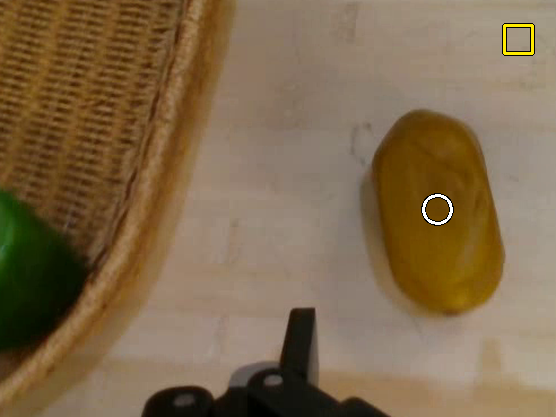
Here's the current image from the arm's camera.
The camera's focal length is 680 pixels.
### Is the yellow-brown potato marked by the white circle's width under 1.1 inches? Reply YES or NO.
NO

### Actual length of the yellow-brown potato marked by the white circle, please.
roughly 3.6 inches

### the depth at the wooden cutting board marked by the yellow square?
roughly 13.9 inches

